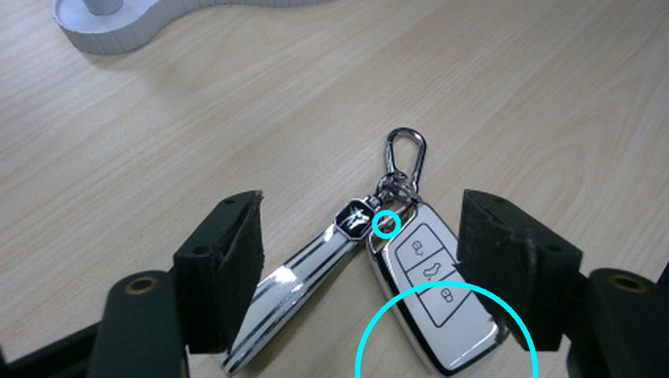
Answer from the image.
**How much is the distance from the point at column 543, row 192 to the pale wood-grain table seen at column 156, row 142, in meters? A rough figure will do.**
~0.21 metres

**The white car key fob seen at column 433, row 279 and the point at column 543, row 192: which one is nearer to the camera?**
Looks like the white car key fob seen at column 433, row 279.

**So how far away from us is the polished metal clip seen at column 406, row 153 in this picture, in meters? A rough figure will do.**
It's about 0.19 metres away.

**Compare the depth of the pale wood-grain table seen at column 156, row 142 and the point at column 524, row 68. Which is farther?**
The point at column 524, row 68, I'd say.

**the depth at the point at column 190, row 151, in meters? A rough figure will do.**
Close to 0.18 metres.

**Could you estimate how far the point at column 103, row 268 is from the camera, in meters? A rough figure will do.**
About 0.15 metres.

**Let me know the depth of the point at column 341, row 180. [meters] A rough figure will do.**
Its depth is about 0.18 metres.

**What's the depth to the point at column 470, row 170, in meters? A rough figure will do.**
0.18 metres.

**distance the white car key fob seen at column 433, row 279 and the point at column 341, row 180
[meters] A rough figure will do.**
It comes to 0.07 metres.

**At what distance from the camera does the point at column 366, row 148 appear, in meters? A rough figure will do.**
I'd estimate 0.19 metres.

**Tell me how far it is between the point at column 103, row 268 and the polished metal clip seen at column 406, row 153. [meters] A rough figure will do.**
The distance is about 0.16 metres.

